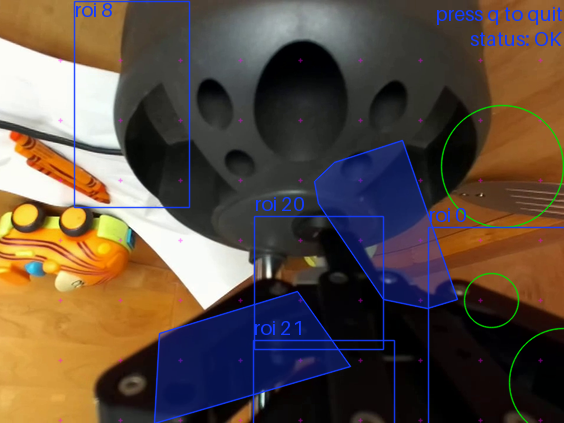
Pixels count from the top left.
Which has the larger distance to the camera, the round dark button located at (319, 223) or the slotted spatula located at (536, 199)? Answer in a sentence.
Between the round dark button located at (319, 223) and the slotted spatula located at (536, 199), the more distant from the lens is the slotted spatula.
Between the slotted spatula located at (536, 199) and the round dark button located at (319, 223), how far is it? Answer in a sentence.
The estimated distance from the slotted spatula located at (536, 199) to the round dark button located at (319, 223) is 215 mm.
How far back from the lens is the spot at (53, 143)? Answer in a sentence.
The spot at (53, 143) has a depth from the camera of 284 mm.
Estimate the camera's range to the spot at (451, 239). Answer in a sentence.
Relative to the camera, the spot at (451, 239) sits at a depth of 419 mm.
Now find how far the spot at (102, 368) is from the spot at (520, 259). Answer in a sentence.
A straight line from the spot at (520, 259) to the spot at (102, 368) would be 454 mm long.
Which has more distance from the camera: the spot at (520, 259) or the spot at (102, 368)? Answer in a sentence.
Of the spot at (102, 368) and the spot at (520, 259), the more distant from the viewpoint is the spot at (102, 368).
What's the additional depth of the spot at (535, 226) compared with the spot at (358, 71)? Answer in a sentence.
The additional distance from the camera to the spot at (535, 226), beyond the spot at (358, 71), is 223 mm.
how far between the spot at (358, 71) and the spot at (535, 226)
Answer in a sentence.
In the real scene, the spot at (358, 71) and the spot at (535, 226) are separated by 291 mm, point to point.
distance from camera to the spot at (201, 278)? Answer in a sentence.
Relative to the camera, the spot at (201, 278) sits at a depth of 406 mm.
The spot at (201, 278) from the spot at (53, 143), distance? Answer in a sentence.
A straight line from the spot at (201, 278) to the spot at (53, 143) would be 182 mm long.
